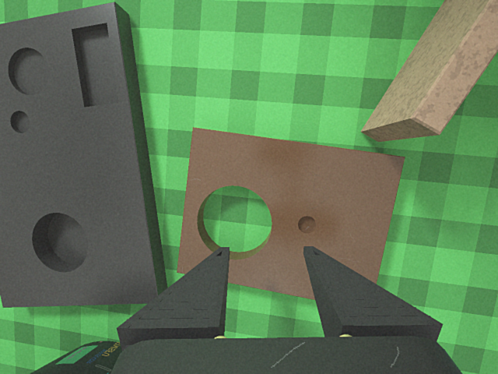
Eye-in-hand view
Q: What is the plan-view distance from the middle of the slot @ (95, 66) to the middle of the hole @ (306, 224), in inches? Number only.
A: 6.1
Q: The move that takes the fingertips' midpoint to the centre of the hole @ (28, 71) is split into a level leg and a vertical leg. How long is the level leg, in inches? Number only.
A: 6.9
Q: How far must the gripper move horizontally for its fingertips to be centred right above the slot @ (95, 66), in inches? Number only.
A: 5.6
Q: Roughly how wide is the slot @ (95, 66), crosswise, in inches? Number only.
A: 0.9
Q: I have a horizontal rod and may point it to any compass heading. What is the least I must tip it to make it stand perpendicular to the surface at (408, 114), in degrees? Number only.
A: 1
